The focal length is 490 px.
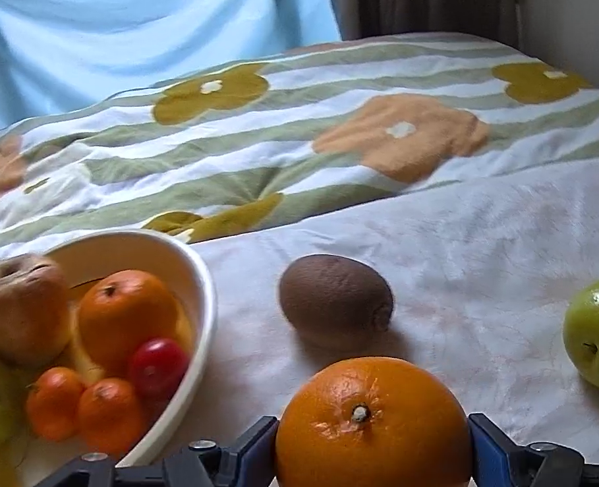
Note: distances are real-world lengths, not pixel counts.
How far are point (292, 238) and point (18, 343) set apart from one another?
0.609 feet

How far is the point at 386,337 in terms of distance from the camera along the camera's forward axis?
9.80 inches

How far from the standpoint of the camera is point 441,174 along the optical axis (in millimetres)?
709

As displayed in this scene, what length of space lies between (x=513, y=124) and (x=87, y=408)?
0.787 m

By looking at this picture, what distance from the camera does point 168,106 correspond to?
1.027m

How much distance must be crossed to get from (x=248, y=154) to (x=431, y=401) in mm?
740

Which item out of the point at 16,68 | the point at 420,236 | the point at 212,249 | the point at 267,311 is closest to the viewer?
the point at 267,311

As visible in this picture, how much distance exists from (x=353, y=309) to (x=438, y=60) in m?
0.975

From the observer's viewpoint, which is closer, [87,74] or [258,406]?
[258,406]

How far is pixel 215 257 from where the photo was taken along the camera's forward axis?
12.83 inches

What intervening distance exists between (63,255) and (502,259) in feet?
0.948

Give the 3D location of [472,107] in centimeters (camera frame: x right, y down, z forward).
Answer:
(31.1, -26.1, 84.9)

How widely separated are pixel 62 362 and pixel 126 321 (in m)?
0.074

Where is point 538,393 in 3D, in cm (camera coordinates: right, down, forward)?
(11.3, 7.0, 20.6)

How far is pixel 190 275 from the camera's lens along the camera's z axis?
0.271 meters

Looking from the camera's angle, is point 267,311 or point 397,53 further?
point 397,53

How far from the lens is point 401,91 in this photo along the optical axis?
0.936 m

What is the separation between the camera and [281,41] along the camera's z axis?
1.482 meters

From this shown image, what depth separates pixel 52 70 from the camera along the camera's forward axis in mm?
1364

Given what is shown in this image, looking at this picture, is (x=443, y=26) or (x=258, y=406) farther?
(x=443, y=26)

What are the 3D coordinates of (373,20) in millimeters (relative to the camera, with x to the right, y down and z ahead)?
(202, -685, 1380)

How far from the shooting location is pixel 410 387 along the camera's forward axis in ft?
0.404

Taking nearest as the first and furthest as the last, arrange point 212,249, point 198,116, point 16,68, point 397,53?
point 212,249, point 198,116, point 397,53, point 16,68
